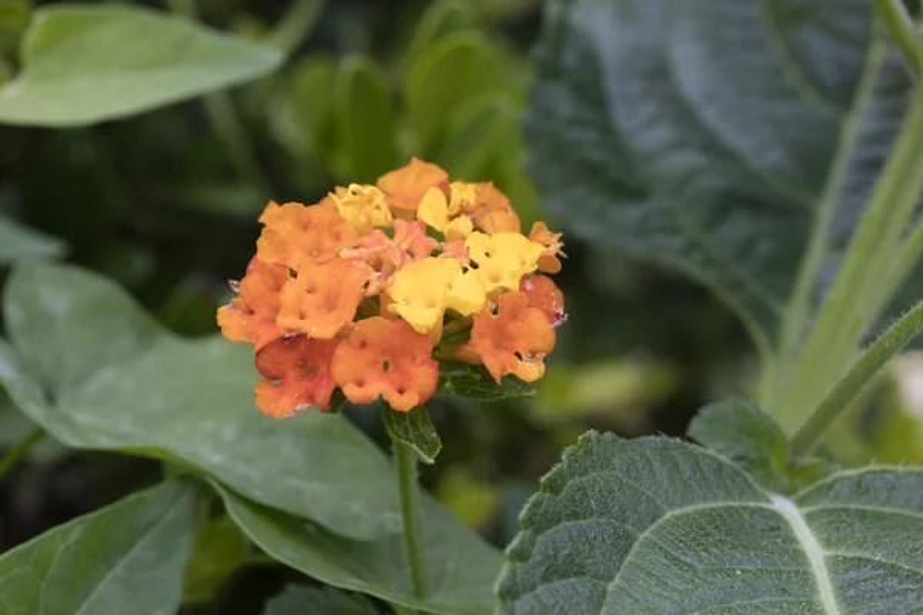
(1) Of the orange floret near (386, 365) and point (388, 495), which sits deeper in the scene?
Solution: point (388, 495)
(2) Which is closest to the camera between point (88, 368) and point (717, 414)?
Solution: point (717, 414)
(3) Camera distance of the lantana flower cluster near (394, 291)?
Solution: 136 mm
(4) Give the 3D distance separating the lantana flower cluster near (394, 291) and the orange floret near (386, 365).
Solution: 6 mm
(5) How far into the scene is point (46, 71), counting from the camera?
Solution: 188 mm
